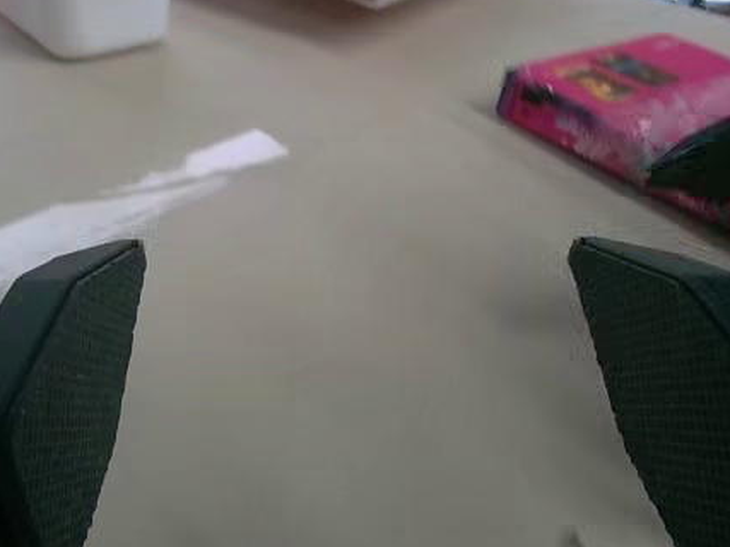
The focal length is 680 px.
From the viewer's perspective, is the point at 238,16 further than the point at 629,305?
Yes

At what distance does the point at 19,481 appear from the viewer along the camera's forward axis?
0.060 m

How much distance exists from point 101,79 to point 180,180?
0.123 meters

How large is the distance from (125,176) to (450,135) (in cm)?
17.3

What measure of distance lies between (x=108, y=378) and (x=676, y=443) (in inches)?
2.70

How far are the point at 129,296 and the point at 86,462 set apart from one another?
0.026 metres

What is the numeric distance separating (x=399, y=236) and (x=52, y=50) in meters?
0.253

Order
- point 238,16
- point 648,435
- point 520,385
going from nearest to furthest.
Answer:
point 648,435 → point 520,385 → point 238,16

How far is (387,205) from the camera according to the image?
0.985 ft

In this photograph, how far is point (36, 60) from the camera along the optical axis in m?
0.379

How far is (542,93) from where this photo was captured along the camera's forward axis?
0.362m

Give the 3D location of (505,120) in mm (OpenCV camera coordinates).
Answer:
(79, -88, 388)

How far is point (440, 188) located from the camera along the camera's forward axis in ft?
1.045

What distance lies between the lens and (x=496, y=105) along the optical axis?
403mm

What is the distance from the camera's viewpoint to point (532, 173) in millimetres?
342

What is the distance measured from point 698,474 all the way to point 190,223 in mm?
225

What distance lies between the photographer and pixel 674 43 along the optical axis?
43.7 centimetres

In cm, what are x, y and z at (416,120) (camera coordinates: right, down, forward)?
(2.8, -8.6, 37.5)

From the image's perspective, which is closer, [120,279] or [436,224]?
[120,279]

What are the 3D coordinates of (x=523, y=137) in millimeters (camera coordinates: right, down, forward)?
(86, -75, 372)

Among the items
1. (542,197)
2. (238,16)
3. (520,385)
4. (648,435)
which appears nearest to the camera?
(648,435)

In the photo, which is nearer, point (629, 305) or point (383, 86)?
point (629, 305)

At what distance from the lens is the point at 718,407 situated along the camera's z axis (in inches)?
2.93
